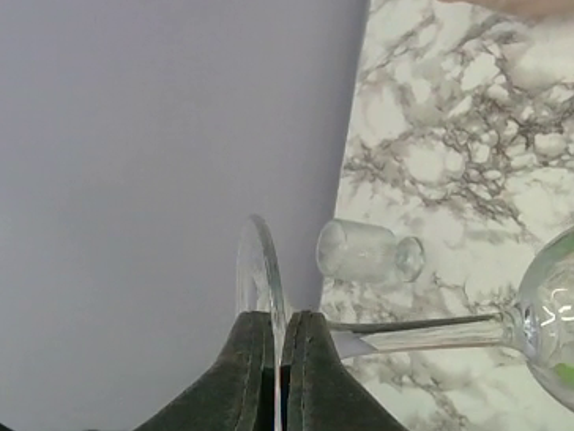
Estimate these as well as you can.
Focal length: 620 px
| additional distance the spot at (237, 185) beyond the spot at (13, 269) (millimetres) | 128 |
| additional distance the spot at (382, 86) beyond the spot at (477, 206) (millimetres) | 208 |
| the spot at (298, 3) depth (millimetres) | 961 |
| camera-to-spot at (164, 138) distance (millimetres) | 880 |
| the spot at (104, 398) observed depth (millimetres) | 856 |
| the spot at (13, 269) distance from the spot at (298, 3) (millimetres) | 561 |
